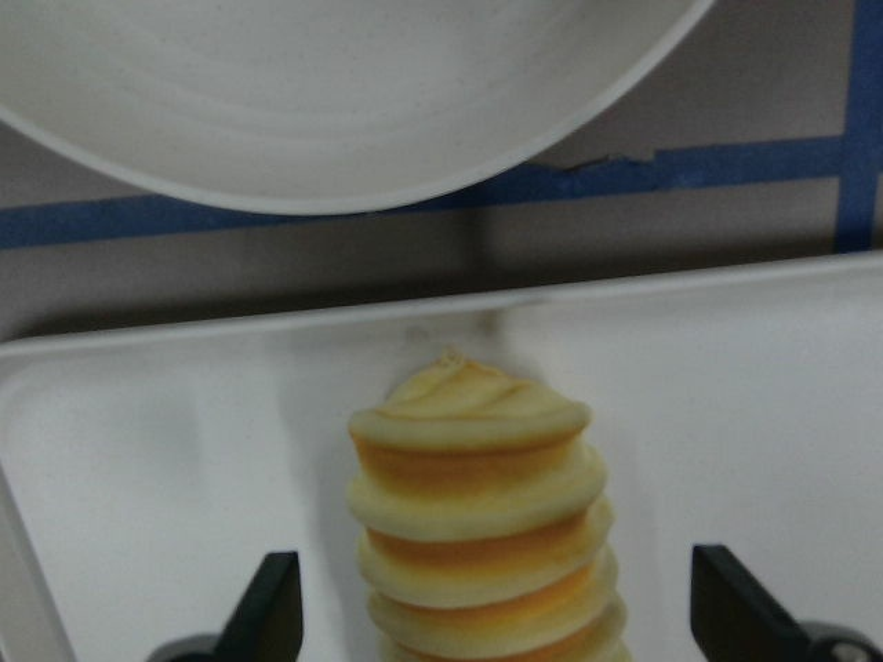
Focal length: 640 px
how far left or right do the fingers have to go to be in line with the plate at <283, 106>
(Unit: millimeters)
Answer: 48 to the left
